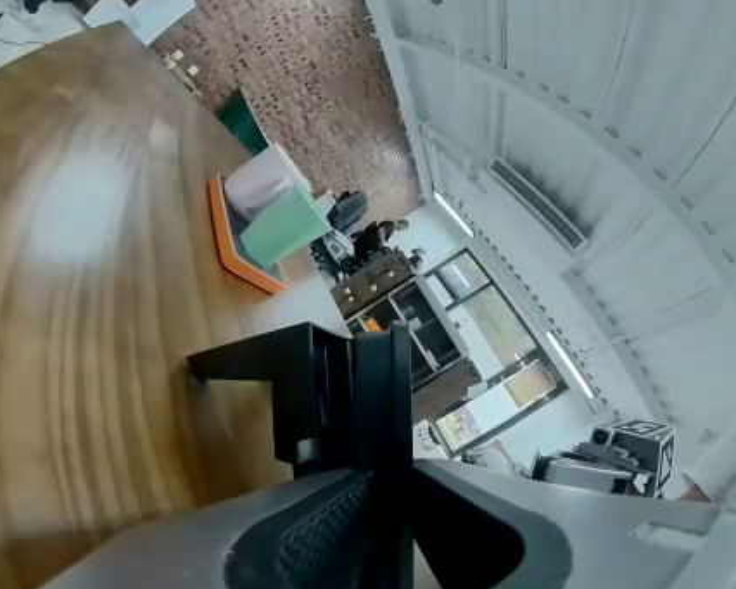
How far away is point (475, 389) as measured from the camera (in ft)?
5.626

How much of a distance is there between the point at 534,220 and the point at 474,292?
7.554ft

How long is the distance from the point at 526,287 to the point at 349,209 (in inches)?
119.52

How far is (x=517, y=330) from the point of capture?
396.7 centimetres

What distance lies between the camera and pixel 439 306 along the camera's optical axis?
1.857m

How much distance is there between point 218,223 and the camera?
0.842ft

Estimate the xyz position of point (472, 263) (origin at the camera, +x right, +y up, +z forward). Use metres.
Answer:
(1.917, 0.596, 4.596)

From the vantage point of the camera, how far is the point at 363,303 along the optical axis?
1894 mm

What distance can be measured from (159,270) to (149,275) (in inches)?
0.48

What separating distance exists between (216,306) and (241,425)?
0.099 metres

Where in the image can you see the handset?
(384,379)

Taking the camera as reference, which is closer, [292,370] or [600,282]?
[292,370]

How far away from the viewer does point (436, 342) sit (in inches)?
73.09

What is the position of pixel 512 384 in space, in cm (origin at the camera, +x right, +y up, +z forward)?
(233.3, -142.8, 370.3)

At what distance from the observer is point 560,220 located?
6.658 feet

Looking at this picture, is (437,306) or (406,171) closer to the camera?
(437,306)

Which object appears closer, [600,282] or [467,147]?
[600,282]

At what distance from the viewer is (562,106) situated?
1451 millimetres
